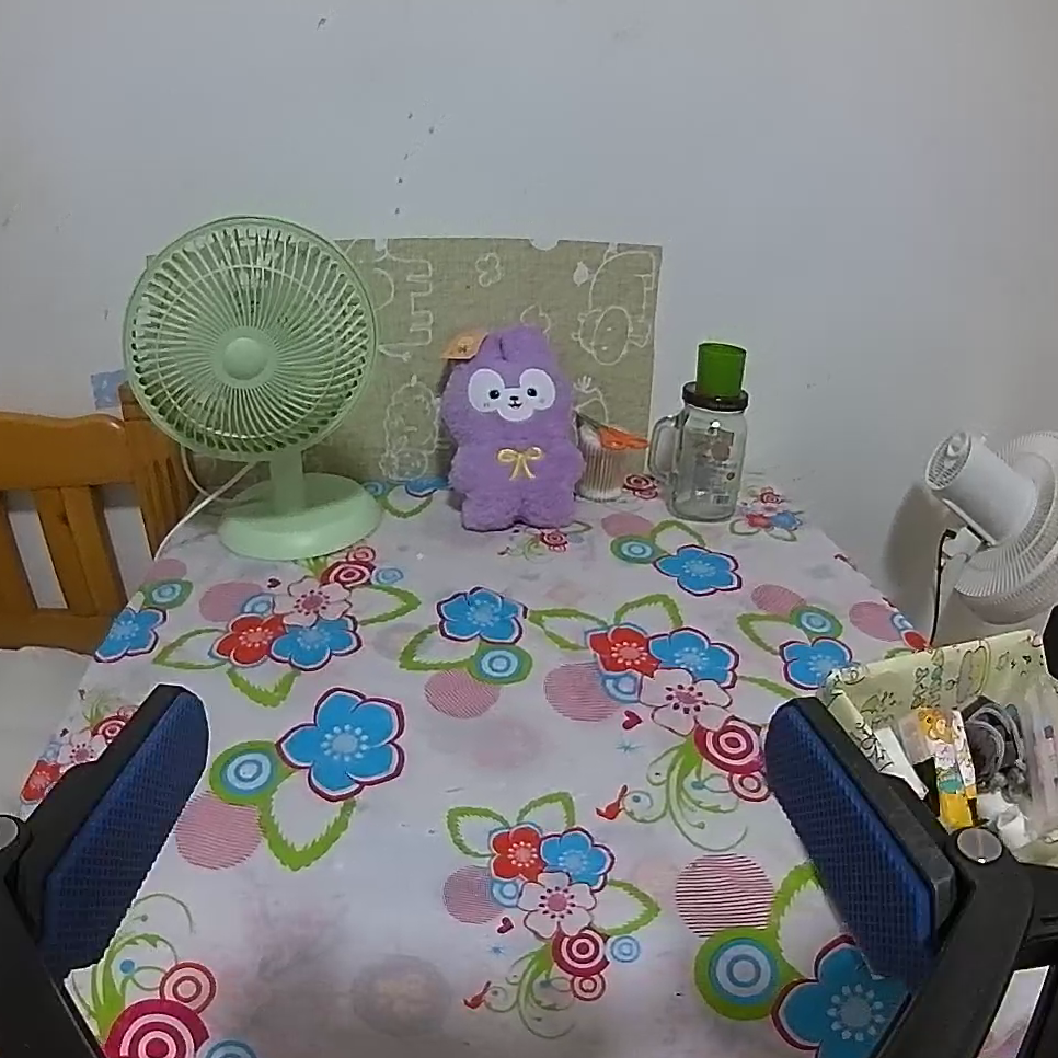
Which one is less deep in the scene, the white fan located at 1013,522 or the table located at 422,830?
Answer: table
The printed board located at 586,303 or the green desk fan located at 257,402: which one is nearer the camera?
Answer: green desk fan
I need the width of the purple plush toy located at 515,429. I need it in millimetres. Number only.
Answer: 140
